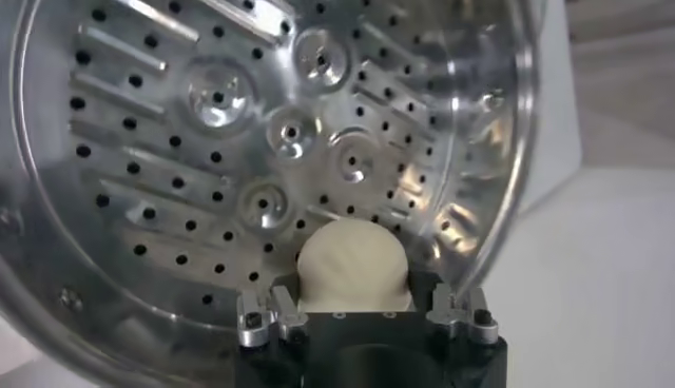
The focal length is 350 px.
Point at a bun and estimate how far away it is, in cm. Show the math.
Position in the image: (351, 266)
Opposite edges: (297, 265), (407, 265)
Apparent size = 407 - 297 = 110 px
True size ~ 7.2 cm
Distance from the camera = focal length * true size / apparent size = 350 * 7.2 / 110 = 22.9 cm
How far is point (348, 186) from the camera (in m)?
0.257
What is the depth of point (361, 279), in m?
0.220
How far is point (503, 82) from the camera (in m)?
0.237
